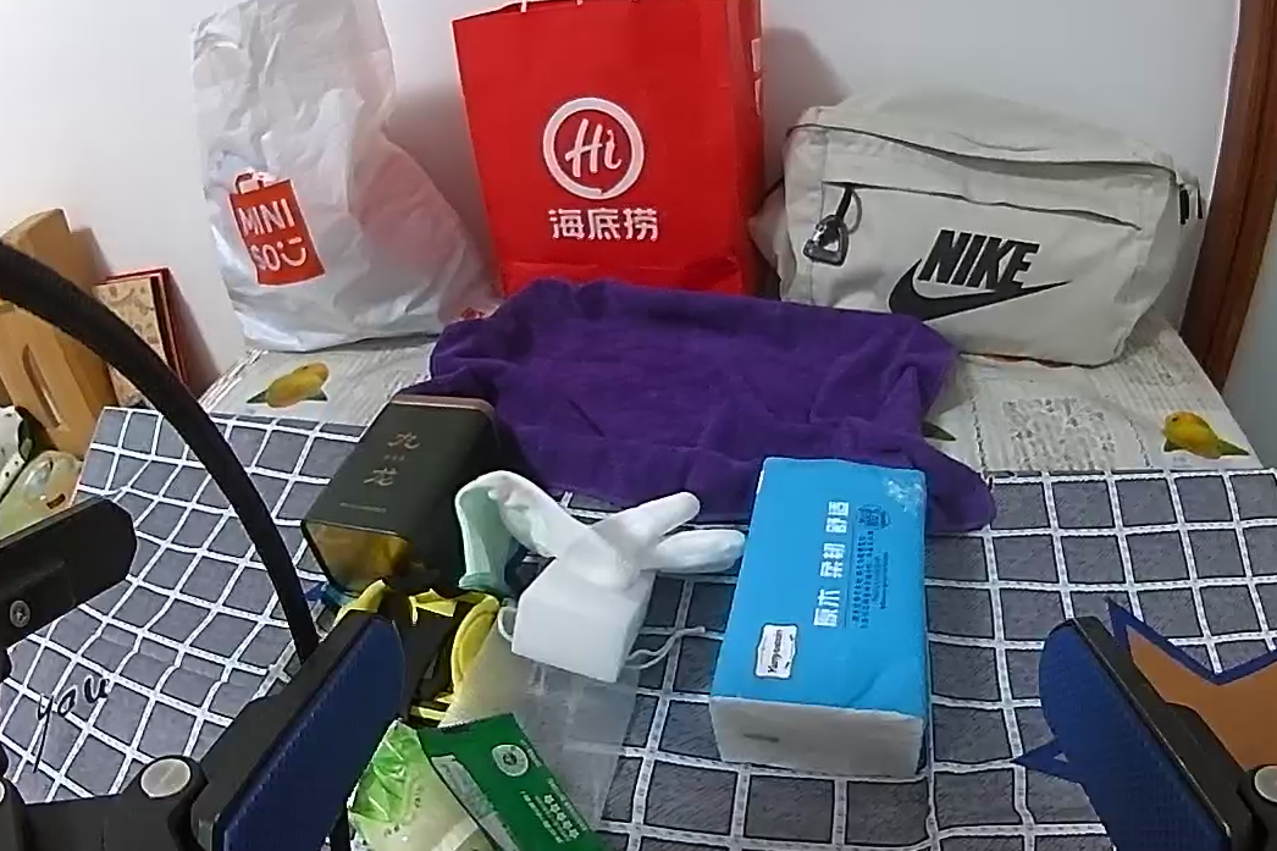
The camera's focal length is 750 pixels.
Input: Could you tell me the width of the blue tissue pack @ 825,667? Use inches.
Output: Approximately 3.3in.
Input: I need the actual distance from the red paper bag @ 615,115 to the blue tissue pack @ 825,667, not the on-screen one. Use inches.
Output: Approximately 17.0in.
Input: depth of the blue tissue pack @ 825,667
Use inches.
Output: Approximately 11.3in.
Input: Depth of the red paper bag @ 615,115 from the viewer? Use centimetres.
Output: Approximately 54.3cm.
